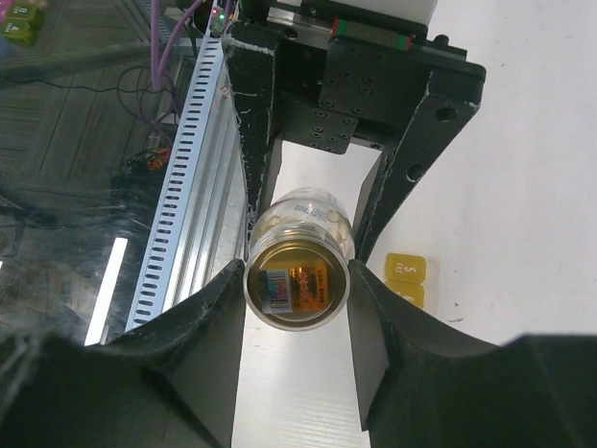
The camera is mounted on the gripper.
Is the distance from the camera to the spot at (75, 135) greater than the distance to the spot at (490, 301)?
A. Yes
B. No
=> A
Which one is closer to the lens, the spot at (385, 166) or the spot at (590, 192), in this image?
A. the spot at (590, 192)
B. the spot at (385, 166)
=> B
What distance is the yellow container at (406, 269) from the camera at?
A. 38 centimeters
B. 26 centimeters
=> A
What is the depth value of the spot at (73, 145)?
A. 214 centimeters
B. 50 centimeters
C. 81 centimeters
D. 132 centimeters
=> B
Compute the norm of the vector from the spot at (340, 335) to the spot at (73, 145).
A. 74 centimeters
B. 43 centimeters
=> B
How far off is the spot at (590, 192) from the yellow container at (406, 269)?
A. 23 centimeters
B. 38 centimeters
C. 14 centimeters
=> A
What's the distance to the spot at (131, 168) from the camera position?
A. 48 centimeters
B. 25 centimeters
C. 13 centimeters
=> A
